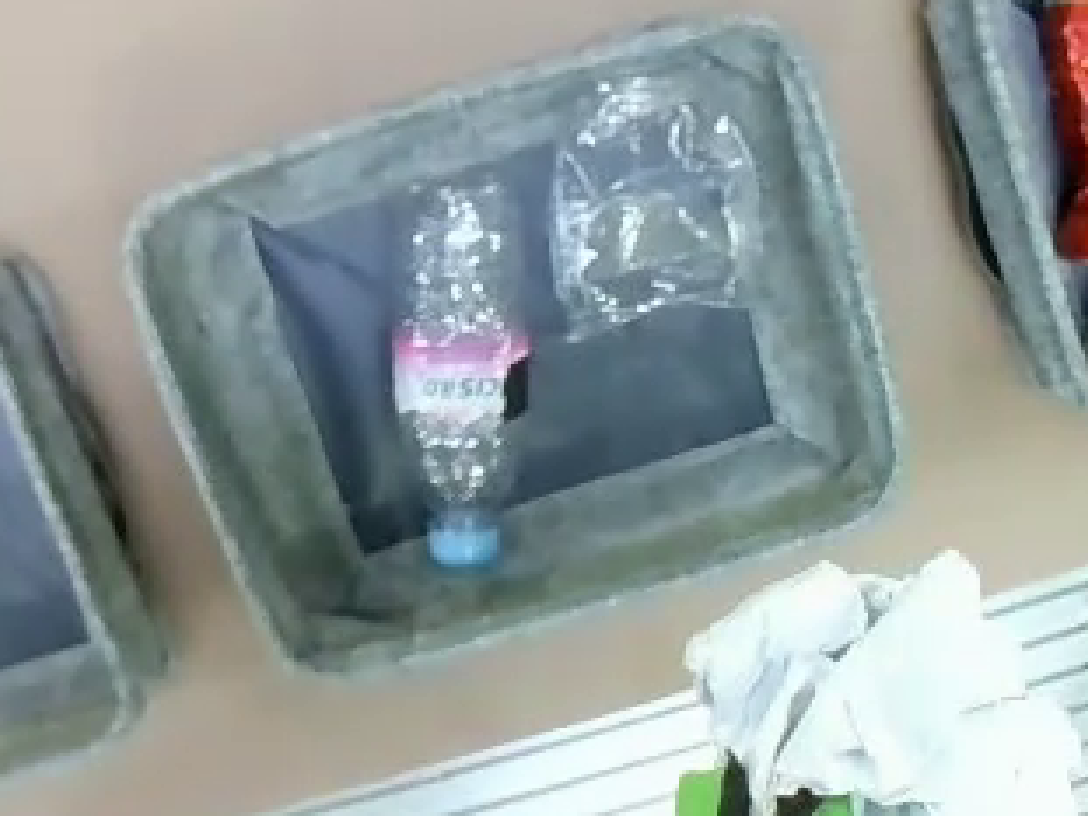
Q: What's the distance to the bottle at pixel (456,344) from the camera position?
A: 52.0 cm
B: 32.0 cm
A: A: 52.0 cm
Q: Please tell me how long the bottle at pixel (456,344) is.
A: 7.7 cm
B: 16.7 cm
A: B: 16.7 cm
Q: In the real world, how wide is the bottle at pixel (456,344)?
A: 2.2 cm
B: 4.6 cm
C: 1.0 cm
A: B: 4.6 cm
